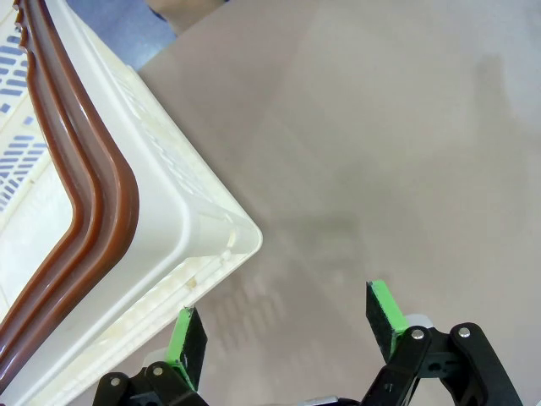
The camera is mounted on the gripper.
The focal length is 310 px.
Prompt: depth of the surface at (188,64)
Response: From where the picture was taken, the surface at (188,64) is about 30.2 cm away.

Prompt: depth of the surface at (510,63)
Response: From where the picture was taken, the surface at (510,63) is about 24.8 cm away.

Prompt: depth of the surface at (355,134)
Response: From where the picture was taken, the surface at (355,134) is about 26.5 cm away.

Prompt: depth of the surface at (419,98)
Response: From where the picture was taken, the surface at (419,98) is about 26.0 cm away.

